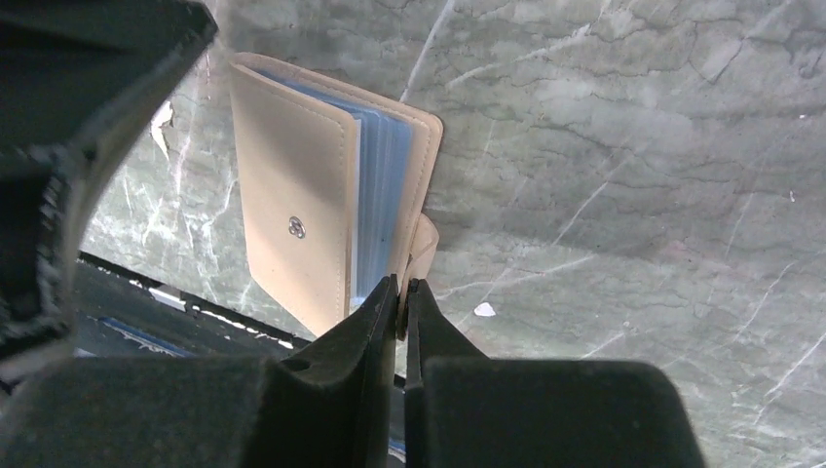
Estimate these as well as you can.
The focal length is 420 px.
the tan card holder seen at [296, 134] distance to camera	5.6 inches
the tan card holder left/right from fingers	left: 1.4 inches
